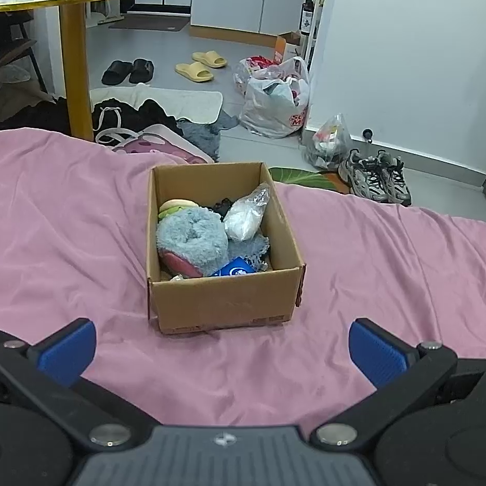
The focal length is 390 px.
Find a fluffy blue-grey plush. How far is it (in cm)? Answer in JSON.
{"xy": [191, 233], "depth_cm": 44.5}
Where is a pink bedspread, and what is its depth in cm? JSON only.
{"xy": [18, 233], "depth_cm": 49.2}
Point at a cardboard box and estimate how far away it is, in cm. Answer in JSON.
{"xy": [206, 303], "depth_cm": 37.2}
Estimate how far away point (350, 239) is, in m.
0.54
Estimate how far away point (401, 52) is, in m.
1.20
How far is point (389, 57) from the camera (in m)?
1.23
